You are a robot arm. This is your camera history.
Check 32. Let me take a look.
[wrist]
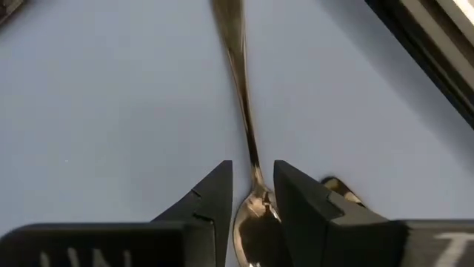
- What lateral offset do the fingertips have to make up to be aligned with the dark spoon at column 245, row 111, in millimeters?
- 5 mm left
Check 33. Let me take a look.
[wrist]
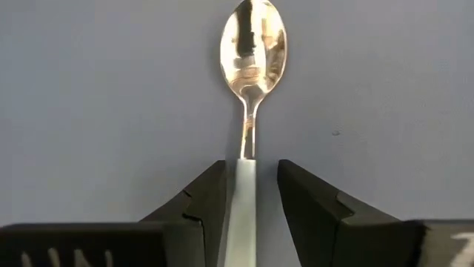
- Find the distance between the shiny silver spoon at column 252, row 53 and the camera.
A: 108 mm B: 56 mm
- A
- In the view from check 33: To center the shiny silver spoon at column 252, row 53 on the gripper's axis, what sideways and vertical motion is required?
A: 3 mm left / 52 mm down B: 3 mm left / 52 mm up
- B
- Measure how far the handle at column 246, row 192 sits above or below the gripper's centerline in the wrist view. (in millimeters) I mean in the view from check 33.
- 8 mm down
